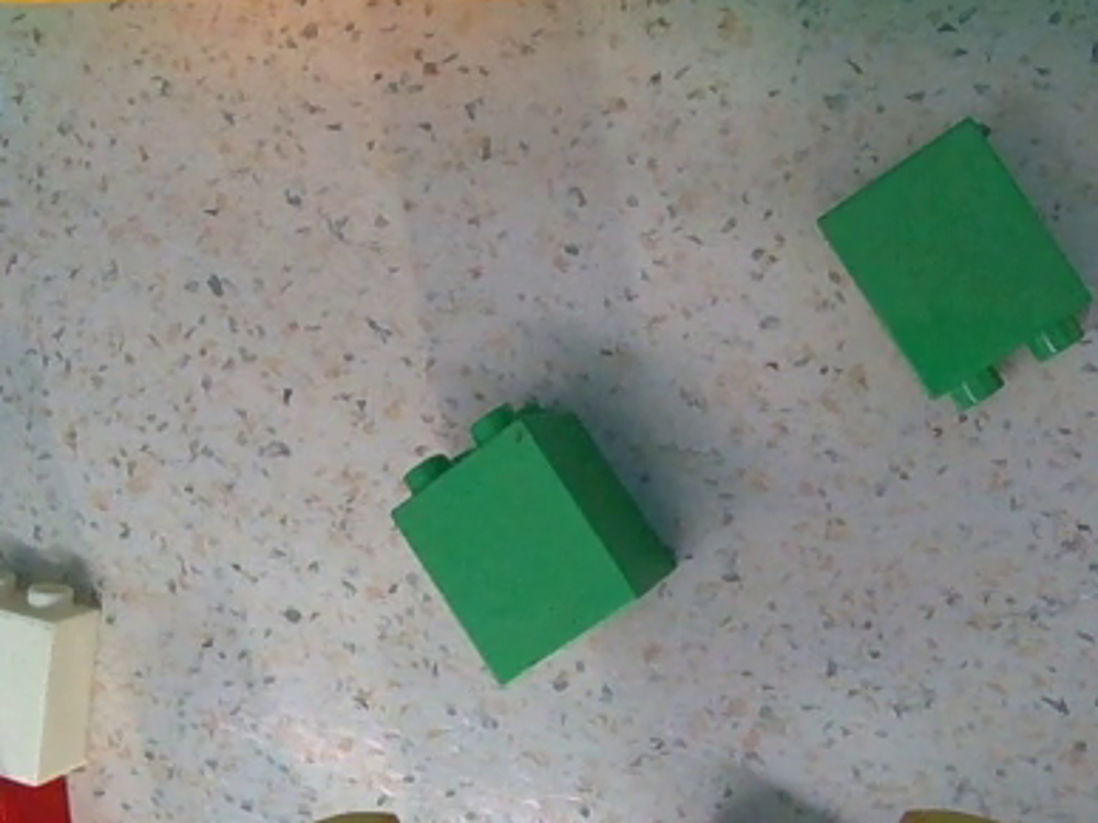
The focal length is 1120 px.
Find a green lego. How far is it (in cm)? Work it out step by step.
Location: (529, 540)
Edge pixels: (469, 450), (592, 627)
Apparent size = √((592 - 469)² + (627 - 450)²) = 216 px
Actual size ≈ 3.8 cm
Depth = focal length · actual size / apparent size = 1120 · 3.8 / 216 = 19.7 cm
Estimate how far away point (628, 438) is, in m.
0.224
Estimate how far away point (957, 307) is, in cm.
19.2
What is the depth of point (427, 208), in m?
0.230
